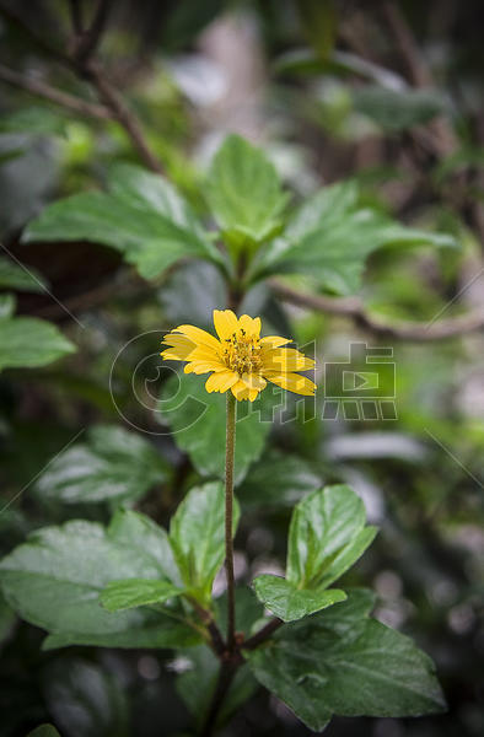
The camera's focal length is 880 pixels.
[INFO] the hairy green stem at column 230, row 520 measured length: 4.0 cm
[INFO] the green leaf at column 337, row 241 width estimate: 2.4 cm
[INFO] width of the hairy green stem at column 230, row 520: 0.1 cm
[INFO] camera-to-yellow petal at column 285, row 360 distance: 14.3 cm
